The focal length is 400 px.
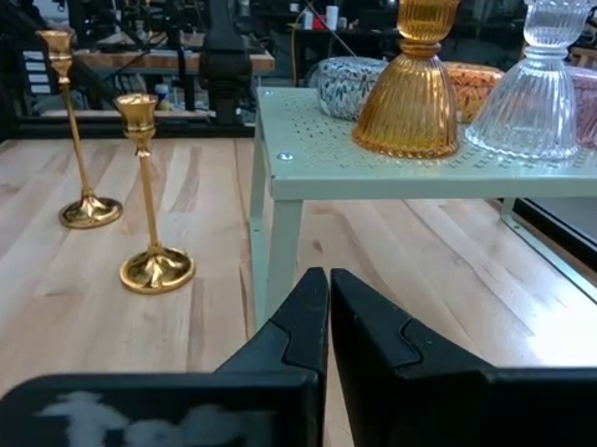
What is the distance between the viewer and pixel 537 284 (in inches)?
15.36

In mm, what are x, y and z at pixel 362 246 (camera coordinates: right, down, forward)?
(68, 24, 433)

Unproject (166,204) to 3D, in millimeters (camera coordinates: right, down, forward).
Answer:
(-162, -24, 494)

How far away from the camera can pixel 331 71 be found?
0.299 metres

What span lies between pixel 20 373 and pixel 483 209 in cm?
51.6

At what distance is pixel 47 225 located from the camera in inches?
17.12

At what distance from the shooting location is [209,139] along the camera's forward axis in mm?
714

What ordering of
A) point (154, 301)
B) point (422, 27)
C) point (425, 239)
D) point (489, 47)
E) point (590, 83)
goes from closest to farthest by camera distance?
point (422, 27) < point (590, 83) < point (154, 301) < point (425, 239) < point (489, 47)

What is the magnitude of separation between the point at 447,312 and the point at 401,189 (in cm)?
18.1

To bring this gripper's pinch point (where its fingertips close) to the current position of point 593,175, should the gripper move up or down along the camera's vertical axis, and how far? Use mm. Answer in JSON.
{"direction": "up", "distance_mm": 46}

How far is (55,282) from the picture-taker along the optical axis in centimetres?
35.4

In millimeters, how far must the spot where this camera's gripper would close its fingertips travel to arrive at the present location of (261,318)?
226

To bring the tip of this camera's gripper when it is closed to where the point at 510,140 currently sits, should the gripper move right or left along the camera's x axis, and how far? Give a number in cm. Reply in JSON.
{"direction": "right", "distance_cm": 12.2}

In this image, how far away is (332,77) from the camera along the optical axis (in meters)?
0.297

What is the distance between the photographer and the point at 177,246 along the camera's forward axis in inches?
16.30

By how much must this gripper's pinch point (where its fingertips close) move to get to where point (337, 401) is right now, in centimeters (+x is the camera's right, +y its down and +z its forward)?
(1.6, 10.1, 15.9)

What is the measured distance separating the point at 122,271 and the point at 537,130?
1.123 ft

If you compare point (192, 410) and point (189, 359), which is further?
point (189, 359)

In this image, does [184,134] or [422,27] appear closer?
[422,27]

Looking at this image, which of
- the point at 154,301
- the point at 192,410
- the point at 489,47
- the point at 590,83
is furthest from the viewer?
the point at 489,47

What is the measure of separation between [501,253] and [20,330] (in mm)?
454

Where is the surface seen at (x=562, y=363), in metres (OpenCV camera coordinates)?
(0.202, 0.107, 0.306)

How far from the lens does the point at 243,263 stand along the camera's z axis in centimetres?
39.5

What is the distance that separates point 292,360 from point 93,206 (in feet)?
1.491

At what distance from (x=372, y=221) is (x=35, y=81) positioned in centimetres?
62.0

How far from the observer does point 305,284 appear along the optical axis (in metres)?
0.093
